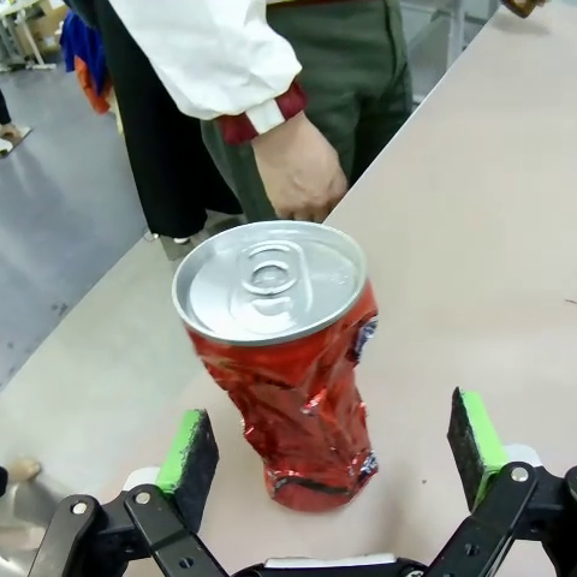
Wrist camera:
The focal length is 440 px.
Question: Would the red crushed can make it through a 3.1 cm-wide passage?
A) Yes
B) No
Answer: B) No

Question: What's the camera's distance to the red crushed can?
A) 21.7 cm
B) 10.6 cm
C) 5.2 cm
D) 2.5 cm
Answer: B) 10.6 cm

